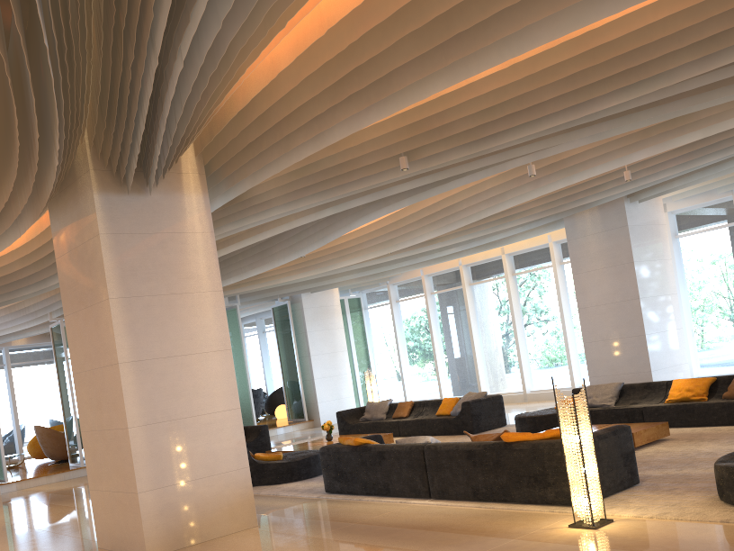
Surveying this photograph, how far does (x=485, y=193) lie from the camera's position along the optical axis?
12207 millimetres

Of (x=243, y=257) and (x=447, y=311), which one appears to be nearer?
(x=243, y=257)

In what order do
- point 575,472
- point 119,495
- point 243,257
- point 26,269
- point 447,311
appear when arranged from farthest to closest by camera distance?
point 447,311 → point 243,257 → point 26,269 → point 119,495 → point 575,472

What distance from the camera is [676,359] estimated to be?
13976 millimetres

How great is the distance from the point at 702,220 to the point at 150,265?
11402 millimetres

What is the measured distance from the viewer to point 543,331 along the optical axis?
18.3 metres

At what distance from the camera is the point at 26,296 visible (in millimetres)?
13917

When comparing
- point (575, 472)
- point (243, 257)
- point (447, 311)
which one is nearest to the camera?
point (575, 472)

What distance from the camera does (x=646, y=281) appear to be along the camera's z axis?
541 inches

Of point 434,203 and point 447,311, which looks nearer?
point 434,203

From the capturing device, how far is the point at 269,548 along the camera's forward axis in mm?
7002

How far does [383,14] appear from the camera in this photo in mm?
5645

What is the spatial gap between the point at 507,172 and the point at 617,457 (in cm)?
534

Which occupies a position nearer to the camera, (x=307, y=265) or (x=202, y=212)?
(x=202, y=212)

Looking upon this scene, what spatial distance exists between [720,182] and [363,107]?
33.6 feet

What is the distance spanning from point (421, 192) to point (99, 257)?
4.39 meters

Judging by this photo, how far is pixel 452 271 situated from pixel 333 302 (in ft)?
11.2

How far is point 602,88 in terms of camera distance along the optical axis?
737cm

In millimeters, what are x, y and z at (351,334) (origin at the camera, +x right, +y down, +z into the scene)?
(-444, 1659, 22340)

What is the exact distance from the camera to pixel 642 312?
13.5 meters

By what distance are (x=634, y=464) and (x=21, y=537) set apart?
24.5 ft

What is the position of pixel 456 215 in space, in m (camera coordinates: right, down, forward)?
(1.47, -0.97, 13.24)

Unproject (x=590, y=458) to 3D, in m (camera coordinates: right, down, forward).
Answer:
(1.74, 1.43, 6.14)
